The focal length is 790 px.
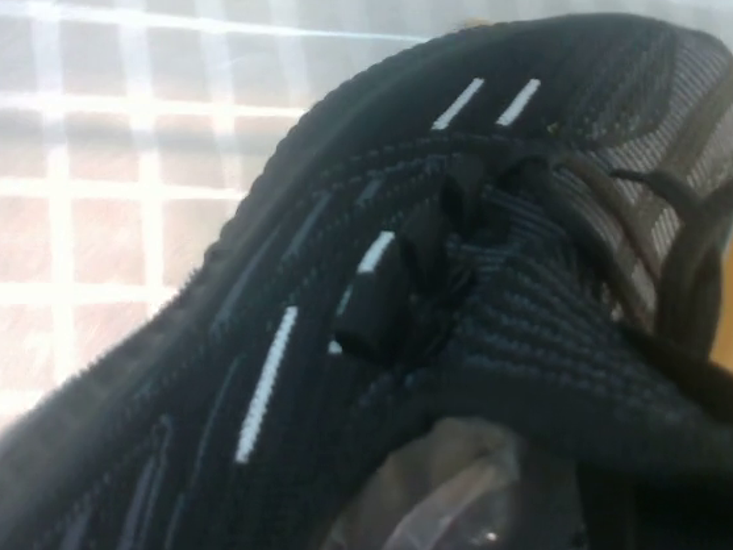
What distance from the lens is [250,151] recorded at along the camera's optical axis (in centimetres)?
39.7

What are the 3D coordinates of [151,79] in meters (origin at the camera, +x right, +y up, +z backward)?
(-0.104, 0.095, -0.384)

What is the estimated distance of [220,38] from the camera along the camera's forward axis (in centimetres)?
40.2

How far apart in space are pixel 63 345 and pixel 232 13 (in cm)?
18.8

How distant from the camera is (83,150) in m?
0.364

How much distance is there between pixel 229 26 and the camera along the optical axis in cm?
40.6

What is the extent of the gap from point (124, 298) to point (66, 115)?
0.089m

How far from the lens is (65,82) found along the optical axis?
368mm

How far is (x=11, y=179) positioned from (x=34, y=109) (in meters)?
0.035

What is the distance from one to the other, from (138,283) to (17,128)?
87mm

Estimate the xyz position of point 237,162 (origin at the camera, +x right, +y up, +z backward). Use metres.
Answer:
(-0.064, 0.056, -0.393)

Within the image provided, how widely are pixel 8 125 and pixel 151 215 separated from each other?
73mm

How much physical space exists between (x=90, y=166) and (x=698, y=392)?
12.50 inches

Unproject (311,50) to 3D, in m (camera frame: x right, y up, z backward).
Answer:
(-0.029, 0.119, -0.421)

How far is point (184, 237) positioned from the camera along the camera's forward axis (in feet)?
1.232

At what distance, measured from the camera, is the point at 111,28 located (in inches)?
15.05

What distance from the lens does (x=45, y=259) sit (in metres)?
0.349

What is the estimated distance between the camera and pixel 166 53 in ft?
1.278
